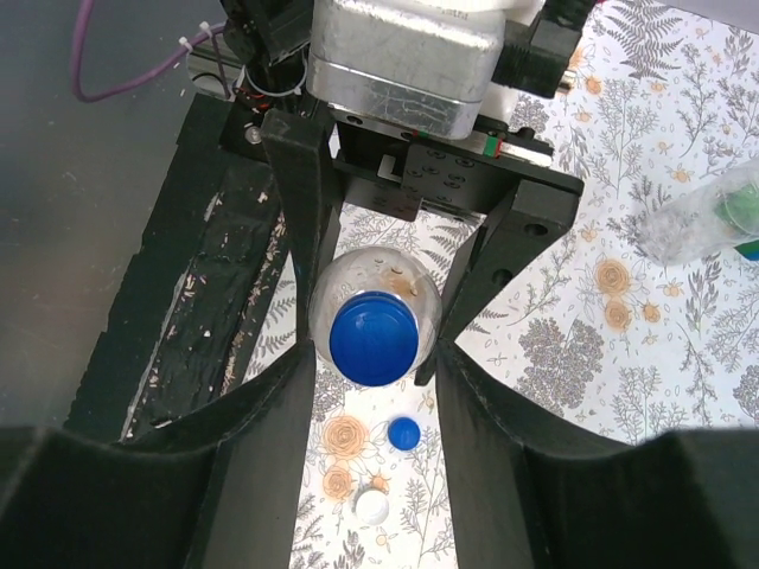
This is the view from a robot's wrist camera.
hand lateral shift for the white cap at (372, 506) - 0.5 cm left.
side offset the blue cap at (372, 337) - 0.1 cm left.
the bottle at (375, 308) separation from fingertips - 1.3 cm.
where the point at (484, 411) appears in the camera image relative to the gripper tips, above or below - Below.
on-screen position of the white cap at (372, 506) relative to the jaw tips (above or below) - Below.
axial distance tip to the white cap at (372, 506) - 4.1 cm.
